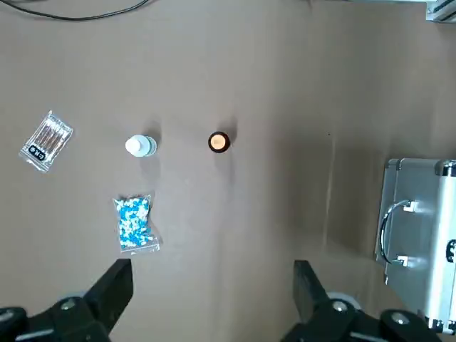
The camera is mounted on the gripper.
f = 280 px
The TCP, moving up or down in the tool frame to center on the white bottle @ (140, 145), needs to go 5.8cm up.
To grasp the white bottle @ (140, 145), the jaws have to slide left.
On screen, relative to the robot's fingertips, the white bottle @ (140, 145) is higher.
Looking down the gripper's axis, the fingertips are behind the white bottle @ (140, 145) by 40.6cm.
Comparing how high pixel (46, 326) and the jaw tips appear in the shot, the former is lower.
